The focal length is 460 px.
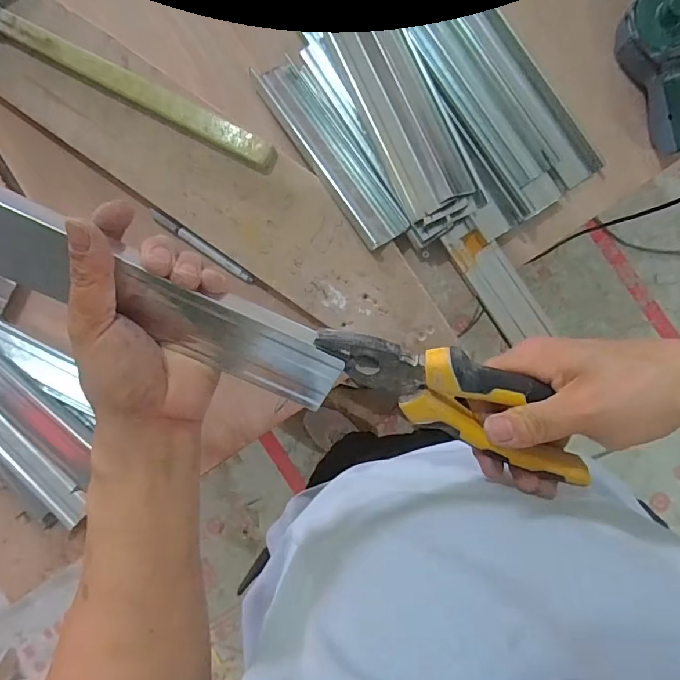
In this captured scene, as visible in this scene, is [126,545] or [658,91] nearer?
[126,545]

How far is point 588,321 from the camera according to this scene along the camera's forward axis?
1.208m

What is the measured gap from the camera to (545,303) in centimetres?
122.4

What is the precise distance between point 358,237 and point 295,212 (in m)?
0.073

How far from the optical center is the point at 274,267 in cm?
50.5

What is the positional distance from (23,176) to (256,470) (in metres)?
0.931

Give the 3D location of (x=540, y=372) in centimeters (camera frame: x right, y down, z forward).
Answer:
(11.8, 1.9, 27.0)

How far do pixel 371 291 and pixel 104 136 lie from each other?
0.346 meters

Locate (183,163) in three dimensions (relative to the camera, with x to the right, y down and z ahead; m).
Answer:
(-0.172, -0.195, 0.508)

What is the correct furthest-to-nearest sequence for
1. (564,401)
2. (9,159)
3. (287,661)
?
(9,159) > (287,661) > (564,401)

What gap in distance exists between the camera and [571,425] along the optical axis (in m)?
0.249

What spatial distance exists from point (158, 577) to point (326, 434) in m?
0.977

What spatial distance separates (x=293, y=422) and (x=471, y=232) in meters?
0.891

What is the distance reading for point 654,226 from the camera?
1193 millimetres

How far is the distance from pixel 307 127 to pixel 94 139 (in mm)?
241

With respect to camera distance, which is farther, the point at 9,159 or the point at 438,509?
the point at 9,159

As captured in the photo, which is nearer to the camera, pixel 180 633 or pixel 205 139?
pixel 180 633

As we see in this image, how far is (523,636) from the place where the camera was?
19.7 cm

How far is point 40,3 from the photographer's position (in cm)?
51.3

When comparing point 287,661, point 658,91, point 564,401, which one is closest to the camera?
point 564,401

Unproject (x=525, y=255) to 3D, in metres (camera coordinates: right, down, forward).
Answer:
(0.207, -0.095, 0.513)

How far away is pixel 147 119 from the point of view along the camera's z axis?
50.6 centimetres

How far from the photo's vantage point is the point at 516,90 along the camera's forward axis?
0.484 m
